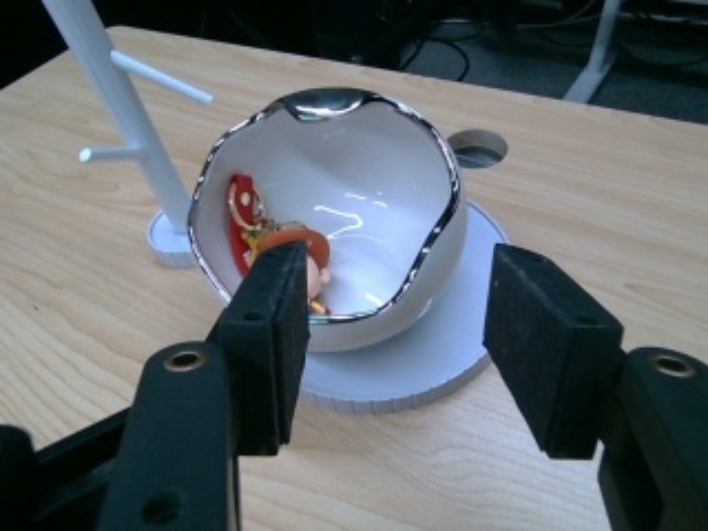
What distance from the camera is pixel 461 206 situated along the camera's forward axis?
214 millimetres

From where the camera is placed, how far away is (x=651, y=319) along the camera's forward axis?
25.9 cm

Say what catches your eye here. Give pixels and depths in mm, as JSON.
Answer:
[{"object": "white bowl", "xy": [335, 105], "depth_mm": 225}]

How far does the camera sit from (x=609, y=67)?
58.15 inches

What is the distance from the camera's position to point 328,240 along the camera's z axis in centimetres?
29.2

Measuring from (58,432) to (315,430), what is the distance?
146 mm

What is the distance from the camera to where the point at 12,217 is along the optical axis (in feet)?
1.314

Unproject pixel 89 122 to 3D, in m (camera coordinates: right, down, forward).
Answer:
(-0.265, -0.143, 0.482)

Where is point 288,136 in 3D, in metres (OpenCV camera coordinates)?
(-0.036, -0.073, 0.270)

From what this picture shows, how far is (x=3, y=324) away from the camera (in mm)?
326

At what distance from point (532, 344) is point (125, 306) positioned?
299 mm

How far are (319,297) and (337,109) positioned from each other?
10.4cm

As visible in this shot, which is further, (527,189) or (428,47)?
(428,47)

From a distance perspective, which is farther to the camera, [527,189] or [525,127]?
[525,127]

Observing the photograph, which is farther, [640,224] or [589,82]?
[589,82]

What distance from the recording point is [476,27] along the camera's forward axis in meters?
1.771

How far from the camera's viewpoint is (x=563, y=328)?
73 millimetres

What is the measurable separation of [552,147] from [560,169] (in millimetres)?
26
